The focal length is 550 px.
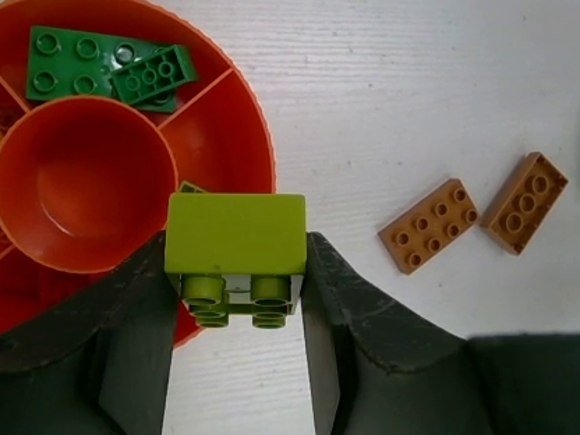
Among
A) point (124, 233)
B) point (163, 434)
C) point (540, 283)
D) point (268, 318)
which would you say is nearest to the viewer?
point (268, 318)

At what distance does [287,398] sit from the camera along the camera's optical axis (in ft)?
1.116

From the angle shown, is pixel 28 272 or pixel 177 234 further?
pixel 28 272

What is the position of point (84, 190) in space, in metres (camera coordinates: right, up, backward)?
(-0.105, 0.014, -0.272)

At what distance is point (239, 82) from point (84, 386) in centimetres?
16.9

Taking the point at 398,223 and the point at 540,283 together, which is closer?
the point at 398,223

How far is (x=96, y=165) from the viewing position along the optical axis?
0.271 m

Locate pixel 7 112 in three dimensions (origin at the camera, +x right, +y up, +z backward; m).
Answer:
(-0.120, 0.045, -0.222)

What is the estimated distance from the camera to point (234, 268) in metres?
0.126

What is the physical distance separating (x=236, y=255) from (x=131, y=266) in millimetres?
25

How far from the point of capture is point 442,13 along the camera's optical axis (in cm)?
35.0

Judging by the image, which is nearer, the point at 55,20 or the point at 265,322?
the point at 265,322

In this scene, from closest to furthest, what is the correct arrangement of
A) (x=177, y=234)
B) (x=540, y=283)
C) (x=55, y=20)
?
(x=177, y=234) → (x=55, y=20) → (x=540, y=283)

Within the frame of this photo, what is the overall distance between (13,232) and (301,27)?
0.212 metres

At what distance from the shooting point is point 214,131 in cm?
27.1

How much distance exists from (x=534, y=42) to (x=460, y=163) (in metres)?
0.101

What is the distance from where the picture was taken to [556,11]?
0.377 metres

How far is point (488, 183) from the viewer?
0.371 m

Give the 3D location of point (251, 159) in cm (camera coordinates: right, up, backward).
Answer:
(-1.8, 2.6, -24.4)

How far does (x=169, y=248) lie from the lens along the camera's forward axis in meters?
0.125

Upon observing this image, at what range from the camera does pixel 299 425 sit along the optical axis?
34.4cm

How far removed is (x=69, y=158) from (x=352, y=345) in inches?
9.01

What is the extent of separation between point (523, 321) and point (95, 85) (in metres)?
0.320
